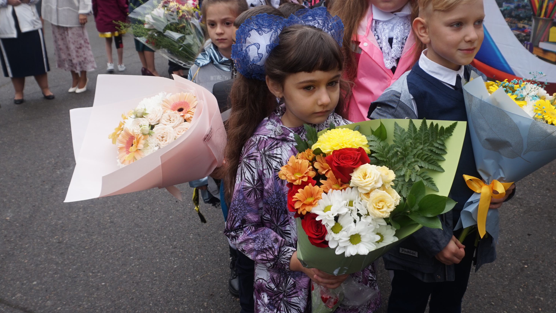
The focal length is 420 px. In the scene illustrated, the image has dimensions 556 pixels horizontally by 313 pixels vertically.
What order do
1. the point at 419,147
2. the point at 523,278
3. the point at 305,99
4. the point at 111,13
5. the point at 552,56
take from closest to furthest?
the point at 419,147 < the point at 305,99 < the point at 523,278 < the point at 552,56 < the point at 111,13

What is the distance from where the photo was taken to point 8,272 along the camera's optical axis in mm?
3020

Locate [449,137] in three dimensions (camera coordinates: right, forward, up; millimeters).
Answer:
(545, 1303, 62)

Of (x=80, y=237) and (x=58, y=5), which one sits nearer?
(x=80, y=237)

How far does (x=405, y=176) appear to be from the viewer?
4.21 feet

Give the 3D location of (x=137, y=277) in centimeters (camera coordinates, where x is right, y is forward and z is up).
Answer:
(-94, 292, -81)

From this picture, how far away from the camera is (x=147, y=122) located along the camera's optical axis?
173cm

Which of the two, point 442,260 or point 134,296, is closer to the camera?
point 442,260

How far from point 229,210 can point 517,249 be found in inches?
91.5

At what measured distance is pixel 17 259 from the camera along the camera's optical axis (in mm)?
3146

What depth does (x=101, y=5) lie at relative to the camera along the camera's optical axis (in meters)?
7.58

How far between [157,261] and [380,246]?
2264 mm

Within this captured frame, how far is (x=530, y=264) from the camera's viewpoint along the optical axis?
9.11 ft

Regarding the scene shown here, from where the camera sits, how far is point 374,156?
1.33 metres

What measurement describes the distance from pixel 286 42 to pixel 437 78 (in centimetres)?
63

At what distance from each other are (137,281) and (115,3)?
20.6ft

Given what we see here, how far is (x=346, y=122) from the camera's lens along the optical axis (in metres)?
1.80

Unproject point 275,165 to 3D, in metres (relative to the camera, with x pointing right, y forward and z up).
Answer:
(-0.01, 1.61, -0.03)

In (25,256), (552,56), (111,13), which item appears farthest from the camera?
(111,13)

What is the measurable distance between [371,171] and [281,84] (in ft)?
2.01

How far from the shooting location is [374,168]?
116 cm

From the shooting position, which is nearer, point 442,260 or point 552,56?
point 442,260

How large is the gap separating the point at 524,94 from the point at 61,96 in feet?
22.4
